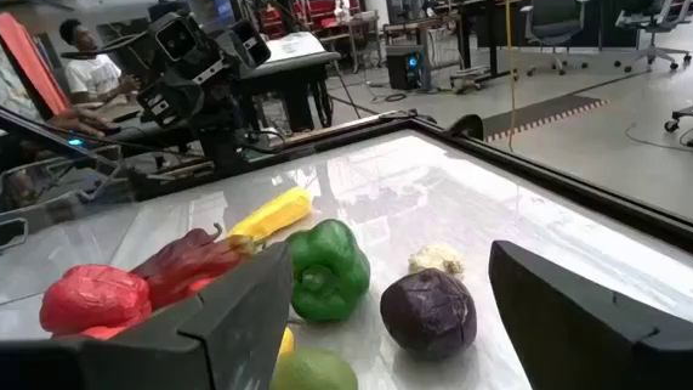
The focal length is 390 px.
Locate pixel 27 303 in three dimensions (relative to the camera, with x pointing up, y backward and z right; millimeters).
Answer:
(-123, -458, -363)

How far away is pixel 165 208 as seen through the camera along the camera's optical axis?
651 millimetres

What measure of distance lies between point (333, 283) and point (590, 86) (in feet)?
15.94

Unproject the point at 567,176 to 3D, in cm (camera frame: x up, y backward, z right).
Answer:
(2.2, -46.1, 26.2)

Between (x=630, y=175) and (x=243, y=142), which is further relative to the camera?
(x=630, y=175)

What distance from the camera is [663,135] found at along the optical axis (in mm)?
2794

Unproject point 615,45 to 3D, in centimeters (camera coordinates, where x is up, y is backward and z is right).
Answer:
(183.1, -472.0, 330.3)

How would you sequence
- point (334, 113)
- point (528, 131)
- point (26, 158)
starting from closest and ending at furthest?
1. point (26, 158)
2. point (334, 113)
3. point (528, 131)

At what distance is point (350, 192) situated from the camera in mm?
574

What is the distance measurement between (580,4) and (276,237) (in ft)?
17.86

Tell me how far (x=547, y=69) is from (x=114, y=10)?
555.1cm

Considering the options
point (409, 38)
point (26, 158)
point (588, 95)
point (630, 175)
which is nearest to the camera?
point (26, 158)

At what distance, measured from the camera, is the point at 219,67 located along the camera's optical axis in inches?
21.63

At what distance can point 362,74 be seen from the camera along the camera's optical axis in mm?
5886

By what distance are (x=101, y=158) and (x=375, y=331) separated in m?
0.58

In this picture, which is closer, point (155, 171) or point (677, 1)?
point (155, 171)

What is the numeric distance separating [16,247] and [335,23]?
514.4cm

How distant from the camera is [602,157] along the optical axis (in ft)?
8.71

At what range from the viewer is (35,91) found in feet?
11.85

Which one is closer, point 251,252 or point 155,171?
point 251,252

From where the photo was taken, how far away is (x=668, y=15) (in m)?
4.16

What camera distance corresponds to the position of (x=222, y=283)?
0.08m

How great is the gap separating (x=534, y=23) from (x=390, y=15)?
1.83 m
